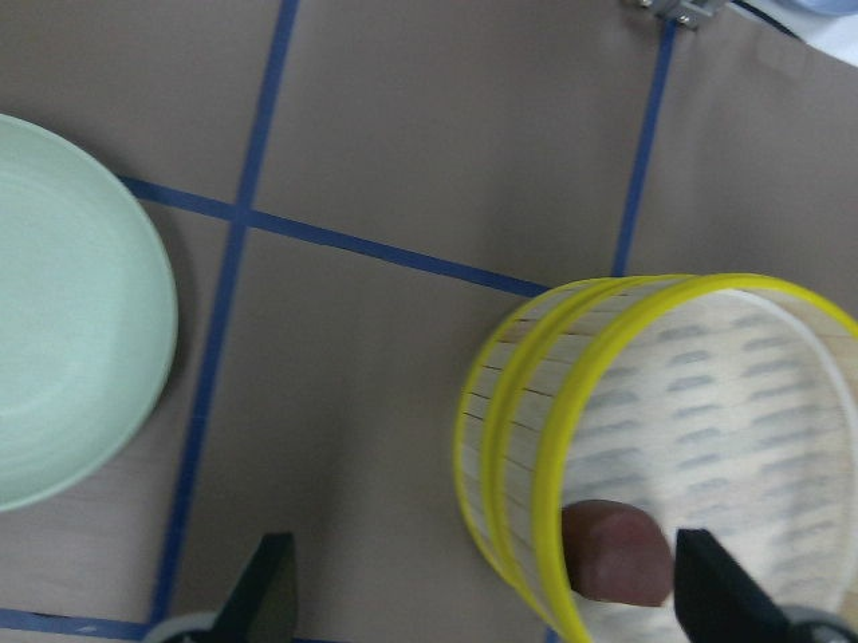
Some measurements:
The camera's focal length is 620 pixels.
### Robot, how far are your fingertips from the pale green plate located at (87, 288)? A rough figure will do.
It's 28 centimeters.

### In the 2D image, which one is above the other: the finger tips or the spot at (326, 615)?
The finger tips appear above the spot at (326, 615) in the 2D image.

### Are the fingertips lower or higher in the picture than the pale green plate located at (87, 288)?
The fingertips are lower in the picture.

